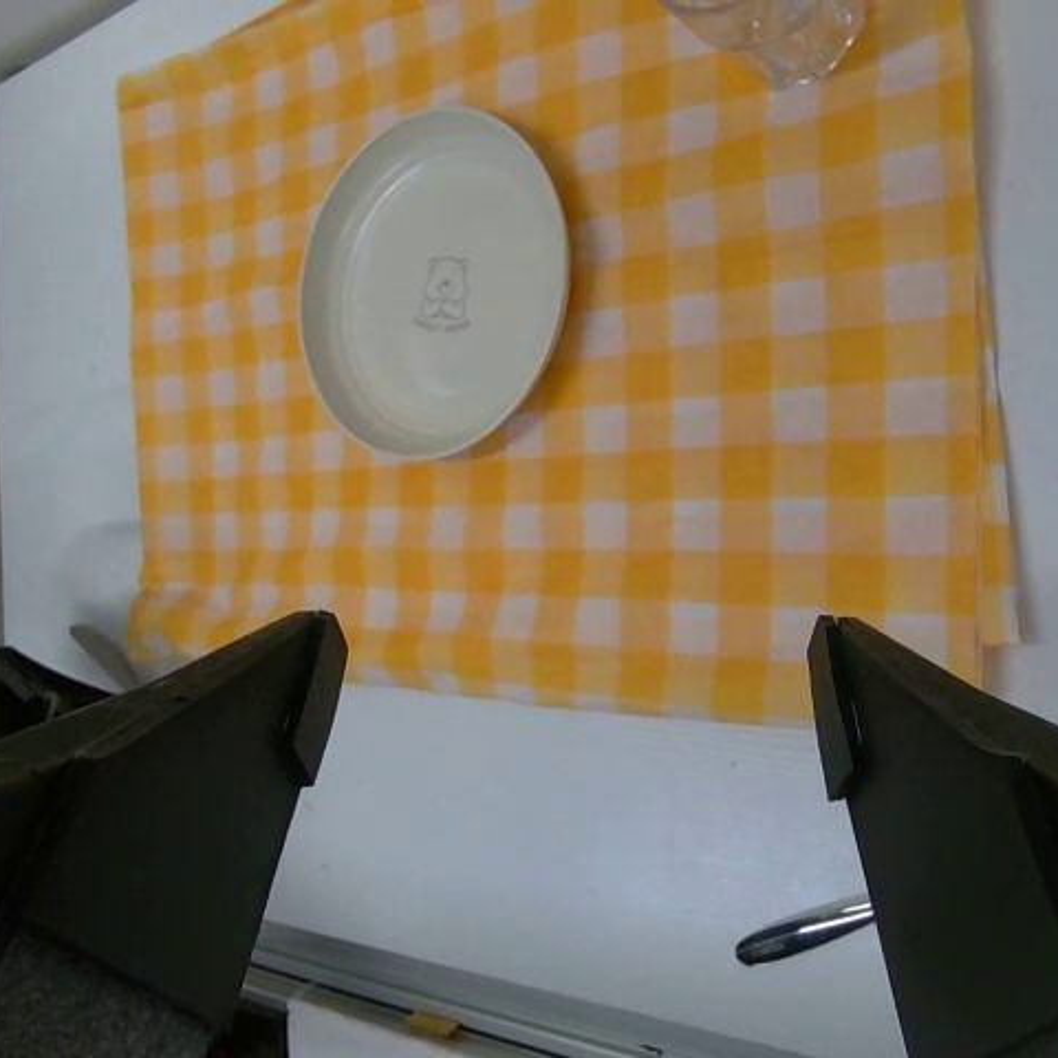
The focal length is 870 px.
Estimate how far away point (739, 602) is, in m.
0.410
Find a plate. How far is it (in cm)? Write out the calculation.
Location: (437, 263)
Opposite edges: (434, 109), (434, 457)
Size in the image = 457 - 109 = 348 px
True size ~ 19.8 cm
Depth = focal length * true size / size in the image = 870 * 19.8 / 348 = 49.5 cm
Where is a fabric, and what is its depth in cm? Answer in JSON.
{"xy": [754, 446], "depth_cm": 40.9}
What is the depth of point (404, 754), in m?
0.528
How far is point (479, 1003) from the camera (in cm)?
50.3
